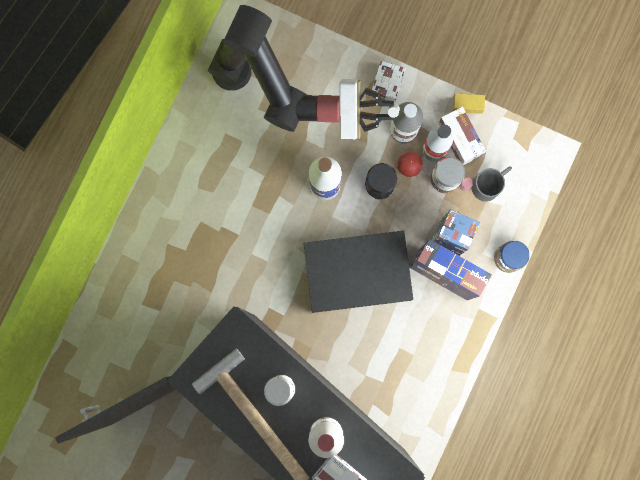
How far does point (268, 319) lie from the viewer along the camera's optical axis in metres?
2.595

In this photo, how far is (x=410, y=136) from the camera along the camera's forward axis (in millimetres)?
2558

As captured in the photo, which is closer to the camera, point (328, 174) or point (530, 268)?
point (328, 174)

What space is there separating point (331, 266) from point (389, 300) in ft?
0.533

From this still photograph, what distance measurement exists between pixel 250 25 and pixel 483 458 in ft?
5.607

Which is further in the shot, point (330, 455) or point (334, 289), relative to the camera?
point (334, 289)

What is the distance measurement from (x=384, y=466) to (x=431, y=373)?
56.5cm

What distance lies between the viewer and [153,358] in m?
2.587

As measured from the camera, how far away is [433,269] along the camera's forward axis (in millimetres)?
2389

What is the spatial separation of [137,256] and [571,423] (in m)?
1.512

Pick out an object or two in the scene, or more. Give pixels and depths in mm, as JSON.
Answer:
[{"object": "bottle", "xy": [326, 437], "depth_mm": 1856}, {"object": "hammer", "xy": [248, 410], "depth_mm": 2033}]

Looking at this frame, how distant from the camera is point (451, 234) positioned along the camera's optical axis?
2.402 meters

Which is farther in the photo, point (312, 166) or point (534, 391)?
point (534, 391)

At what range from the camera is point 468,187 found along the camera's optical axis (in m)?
2.573

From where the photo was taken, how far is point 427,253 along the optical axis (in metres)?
2.393

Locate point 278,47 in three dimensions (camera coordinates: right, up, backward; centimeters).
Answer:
(-10.5, 48.9, -266.6)

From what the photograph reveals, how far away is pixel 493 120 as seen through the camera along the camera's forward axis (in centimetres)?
264.3

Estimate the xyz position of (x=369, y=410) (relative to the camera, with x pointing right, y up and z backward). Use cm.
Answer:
(12.1, -41.7, -257.0)
